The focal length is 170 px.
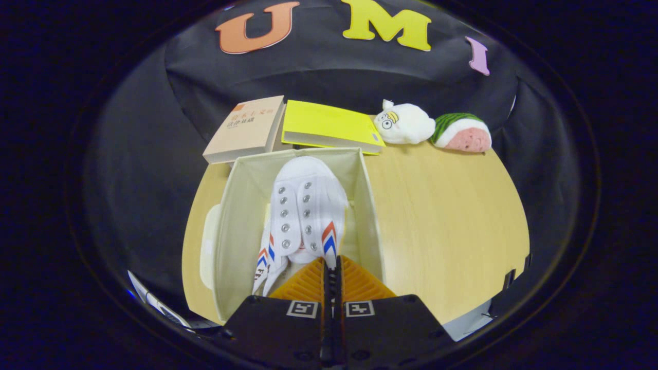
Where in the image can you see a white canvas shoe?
[306, 206]

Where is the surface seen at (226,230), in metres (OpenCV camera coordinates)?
(-0.121, 0.053, 0.153)

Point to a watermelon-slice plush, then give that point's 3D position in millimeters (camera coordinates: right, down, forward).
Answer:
(462, 132), at (365, -183, 332)

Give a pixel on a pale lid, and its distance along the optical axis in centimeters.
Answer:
[207,246], 24.2 centimeters

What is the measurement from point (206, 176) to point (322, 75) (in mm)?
497

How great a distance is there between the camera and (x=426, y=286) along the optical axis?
0.209m

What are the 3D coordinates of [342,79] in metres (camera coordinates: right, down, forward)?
(0.027, -0.413, 0.429)

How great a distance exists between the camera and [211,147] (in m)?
0.252

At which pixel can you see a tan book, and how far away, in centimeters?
(247, 128), 27.6 centimeters

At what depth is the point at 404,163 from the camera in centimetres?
37.1

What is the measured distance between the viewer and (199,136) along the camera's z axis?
20.63 inches

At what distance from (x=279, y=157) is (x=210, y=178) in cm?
29.3

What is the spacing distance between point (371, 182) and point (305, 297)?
0.958 feet

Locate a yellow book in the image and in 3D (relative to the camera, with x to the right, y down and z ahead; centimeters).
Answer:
[329,126], at (-0.9, -15.1, 32.4)

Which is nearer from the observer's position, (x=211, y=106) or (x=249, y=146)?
(x=249, y=146)

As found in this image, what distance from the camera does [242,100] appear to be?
0.459m

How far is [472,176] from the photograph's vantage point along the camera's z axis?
35.2 centimetres

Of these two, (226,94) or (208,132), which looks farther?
(208,132)

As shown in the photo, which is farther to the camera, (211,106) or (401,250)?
(211,106)

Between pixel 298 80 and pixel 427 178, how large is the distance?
51.9cm

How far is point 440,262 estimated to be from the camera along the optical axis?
0.233 metres

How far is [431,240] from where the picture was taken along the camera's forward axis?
26.0 centimetres

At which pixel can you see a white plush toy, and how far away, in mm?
(405, 123), 352 mm
